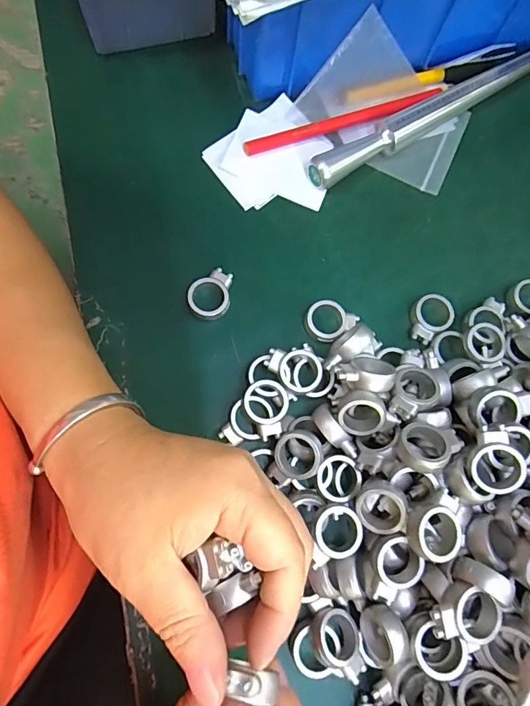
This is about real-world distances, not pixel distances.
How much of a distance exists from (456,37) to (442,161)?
86mm

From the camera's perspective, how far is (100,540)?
0.524ft

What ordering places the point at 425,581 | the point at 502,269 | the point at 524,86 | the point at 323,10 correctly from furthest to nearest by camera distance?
the point at 524,86
the point at 502,269
the point at 323,10
the point at 425,581

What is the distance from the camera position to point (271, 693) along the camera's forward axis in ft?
0.54

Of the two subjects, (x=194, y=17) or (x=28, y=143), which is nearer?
(x=194, y=17)

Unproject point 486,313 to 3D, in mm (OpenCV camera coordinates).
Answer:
(145, -26, 283)

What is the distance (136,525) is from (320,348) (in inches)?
6.24

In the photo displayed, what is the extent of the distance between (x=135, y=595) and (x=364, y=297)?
214 millimetres

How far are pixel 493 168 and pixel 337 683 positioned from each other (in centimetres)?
35.2

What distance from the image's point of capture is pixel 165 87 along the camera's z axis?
1.033ft

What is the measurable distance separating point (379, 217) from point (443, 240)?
0.162 ft

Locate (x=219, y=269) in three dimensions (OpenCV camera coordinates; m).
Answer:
(-0.029, -0.053, 0.276)

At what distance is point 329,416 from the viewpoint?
0.25 metres

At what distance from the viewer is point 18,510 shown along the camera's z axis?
8.09 inches

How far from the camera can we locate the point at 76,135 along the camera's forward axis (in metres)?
0.29

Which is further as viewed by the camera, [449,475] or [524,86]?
[524,86]

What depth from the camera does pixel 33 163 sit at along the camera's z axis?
1166mm

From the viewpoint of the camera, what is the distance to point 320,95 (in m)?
0.30

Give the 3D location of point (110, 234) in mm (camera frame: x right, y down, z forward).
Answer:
(-101, -77, 282)

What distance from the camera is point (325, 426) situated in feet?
0.81

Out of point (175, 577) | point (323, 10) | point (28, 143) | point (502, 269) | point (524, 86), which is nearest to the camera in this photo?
point (175, 577)

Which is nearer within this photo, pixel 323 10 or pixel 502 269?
pixel 323 10

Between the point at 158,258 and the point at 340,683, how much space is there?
0.878 feet
